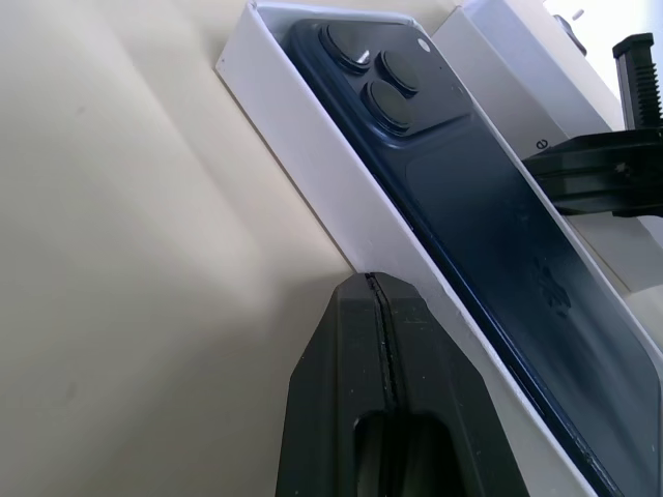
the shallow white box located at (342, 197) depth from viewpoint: 10.0 cm
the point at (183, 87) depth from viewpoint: 10.5 cm
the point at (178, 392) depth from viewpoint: 7.2 cm
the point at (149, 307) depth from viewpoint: 7.5 cm
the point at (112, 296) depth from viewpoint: 7.3 cm
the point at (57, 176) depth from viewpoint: 7.6 cm
